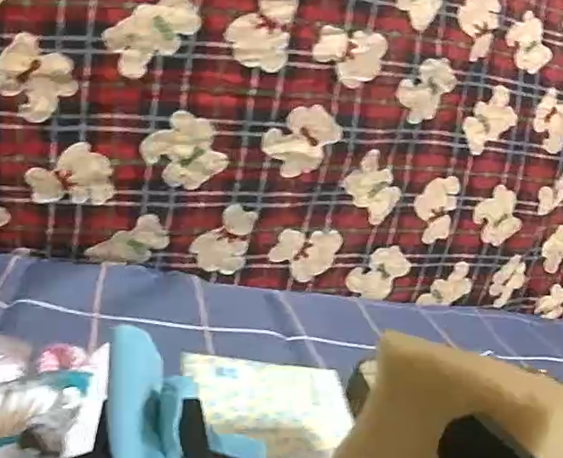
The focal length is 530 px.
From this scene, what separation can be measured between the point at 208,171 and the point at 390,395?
14.13 inches

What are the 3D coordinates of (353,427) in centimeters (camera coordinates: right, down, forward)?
(2.3, 5.6, 14.3)

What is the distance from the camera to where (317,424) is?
23.9 centimetres

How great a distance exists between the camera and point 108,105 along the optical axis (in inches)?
16.28

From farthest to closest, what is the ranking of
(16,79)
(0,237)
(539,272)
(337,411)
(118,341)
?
(539,272), (0,237), (16,79), (337,411), (118,341)

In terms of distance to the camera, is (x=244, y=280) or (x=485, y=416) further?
(x=244, y=280)

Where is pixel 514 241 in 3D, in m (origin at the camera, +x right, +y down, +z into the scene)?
(0.305, 0.009, 0.628)

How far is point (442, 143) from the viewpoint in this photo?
1.811 feet

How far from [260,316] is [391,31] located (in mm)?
300

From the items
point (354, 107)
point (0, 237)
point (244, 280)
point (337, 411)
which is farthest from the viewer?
point (244, 280)

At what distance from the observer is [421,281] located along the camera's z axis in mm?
608

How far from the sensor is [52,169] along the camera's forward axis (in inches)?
16.41

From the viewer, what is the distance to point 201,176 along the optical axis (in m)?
0.468

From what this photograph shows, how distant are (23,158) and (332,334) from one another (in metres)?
0.316

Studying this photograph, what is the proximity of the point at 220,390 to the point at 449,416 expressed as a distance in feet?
0.491

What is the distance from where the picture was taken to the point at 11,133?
392 millimetres

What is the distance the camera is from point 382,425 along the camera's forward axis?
13.5cm

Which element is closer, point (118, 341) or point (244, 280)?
point (118, 341)

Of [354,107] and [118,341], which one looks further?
[354,107]

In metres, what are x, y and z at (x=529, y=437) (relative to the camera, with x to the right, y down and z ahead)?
(0.061, 0.045, 0.106)

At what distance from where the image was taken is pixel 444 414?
0.123m

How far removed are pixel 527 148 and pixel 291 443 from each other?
0.513 m

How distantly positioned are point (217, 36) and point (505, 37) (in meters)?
0.338
